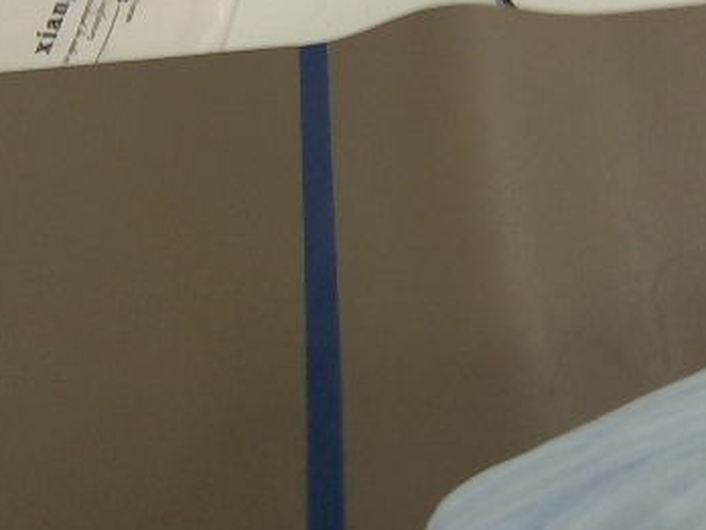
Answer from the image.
What depth would a depth sensor at the camera report for point 104,396?
[a] 44.6 centimetres [b] 73.6 centimetres [c] 121.4 centimetres [d] 27.0 centimetres

d

What's the depth of point 201,510 in this frame?
[a] 25.3 centimetres [b] 111.6 centimetres [c] 53.1 centimetres

a

what is distance of point 5,392 to the camera
[a] 59.7 centimetres [b] 27.4 centimetres

b

